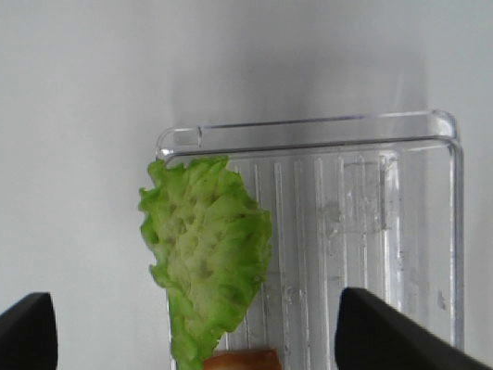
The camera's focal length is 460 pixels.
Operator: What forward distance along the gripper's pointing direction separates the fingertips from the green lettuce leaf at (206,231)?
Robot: That'd be 11.3 centimeters.
